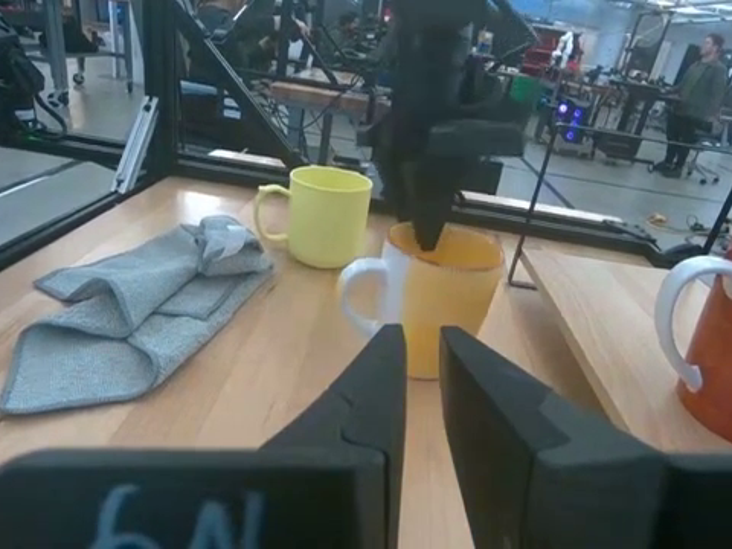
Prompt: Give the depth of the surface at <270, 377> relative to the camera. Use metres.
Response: about 0.362 metres

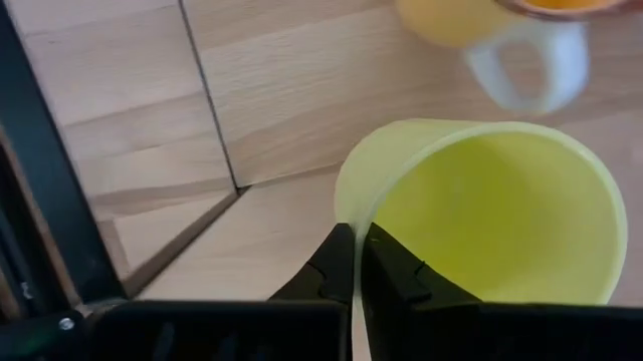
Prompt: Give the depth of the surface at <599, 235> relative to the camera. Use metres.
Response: about 0.109 metres

